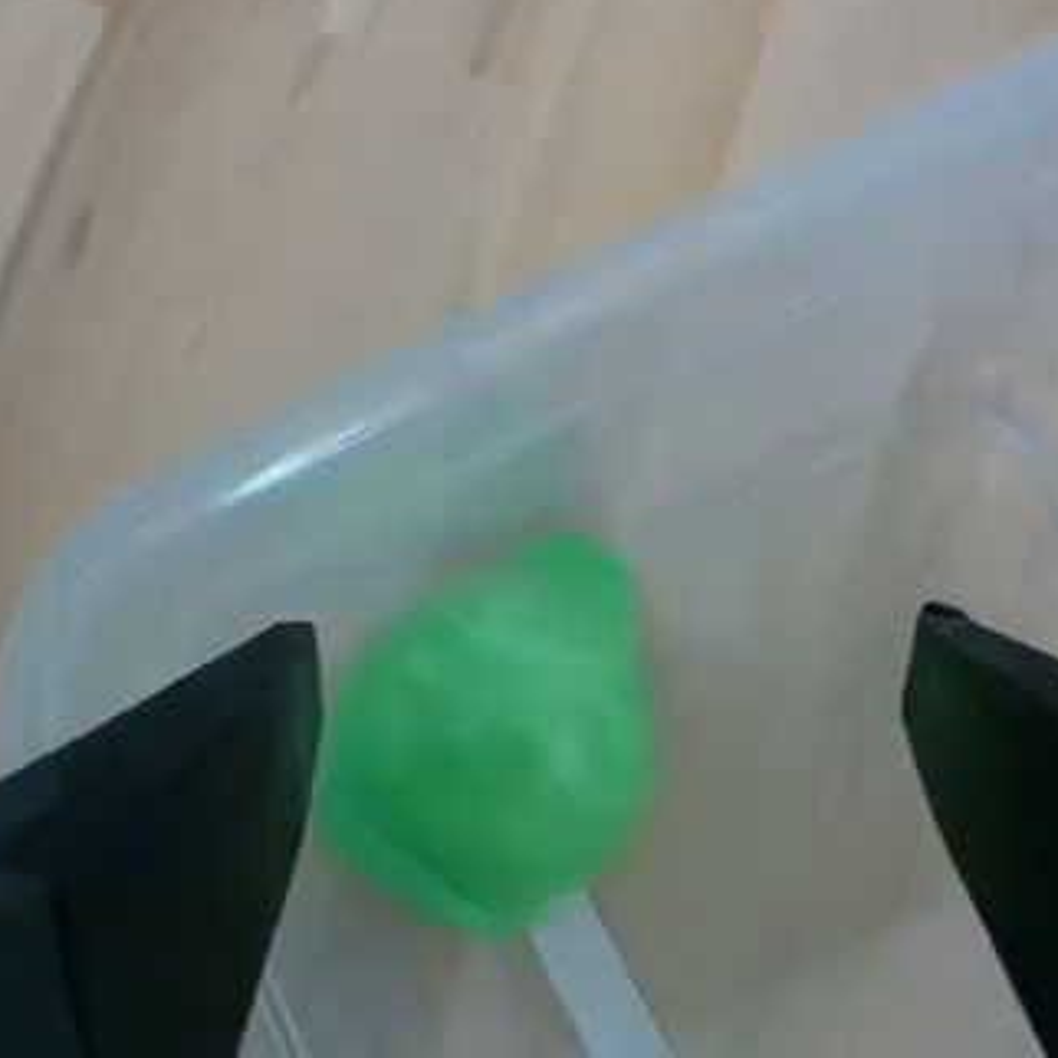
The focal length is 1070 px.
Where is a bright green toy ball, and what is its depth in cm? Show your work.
Pixel: (481, 737)
Edge pixels: (393, 622), (619, 847)
Span in the image = √((619 - 393)² + (847 - 622)²) = 319 px
True span ≈ 4.6 cm
Distance = focal length × true span / span in the image = 1070 × 4.6 / 319 = 15.4 cm
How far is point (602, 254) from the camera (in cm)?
21.0
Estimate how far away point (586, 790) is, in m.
0.145
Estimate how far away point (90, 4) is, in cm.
23.0
